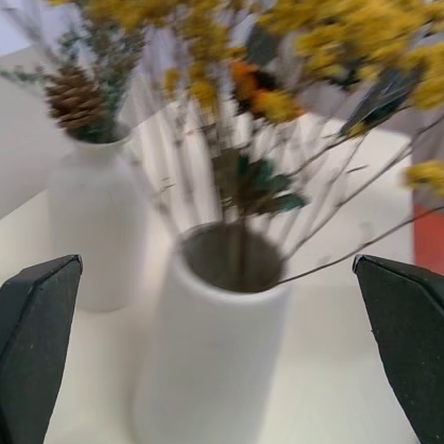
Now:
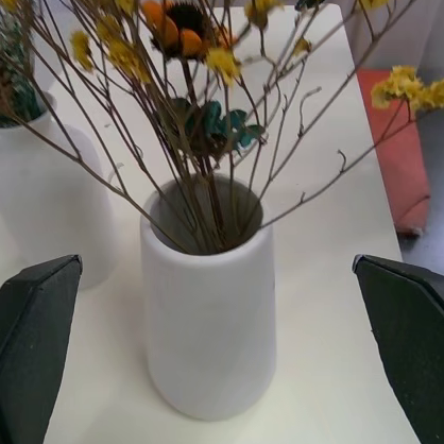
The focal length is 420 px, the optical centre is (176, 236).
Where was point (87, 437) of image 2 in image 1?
out of view
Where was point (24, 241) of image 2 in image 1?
[60, 248]
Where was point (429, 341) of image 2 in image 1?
on the gripper
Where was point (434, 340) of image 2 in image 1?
on the gripper
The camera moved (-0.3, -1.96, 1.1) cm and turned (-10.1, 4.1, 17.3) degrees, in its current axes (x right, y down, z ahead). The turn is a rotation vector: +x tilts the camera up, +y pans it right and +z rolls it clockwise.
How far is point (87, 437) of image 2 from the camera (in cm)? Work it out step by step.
In image 1: out of view, so can't triangulate
Depth: about 25.8 cm
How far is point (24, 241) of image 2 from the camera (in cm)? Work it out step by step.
In image 1: (60, 248)
Lens distortion: small
Without the rotation = (60, 248) rotated by (10.1, -4.1, -17.3) degrees = (25, 214)
Shift in y = 214 - 241 = -27 px
Pixels from centre = 214 - 236 = -22 px
Depth = (focal length * move down - pixels from centre * move ahead) / shift = (420 * (-1.96) - (-22) * 1.1) / (-27) = (-823.2 - (-24.2)) / (-27) = -799 / (-27) = 29.6 cm
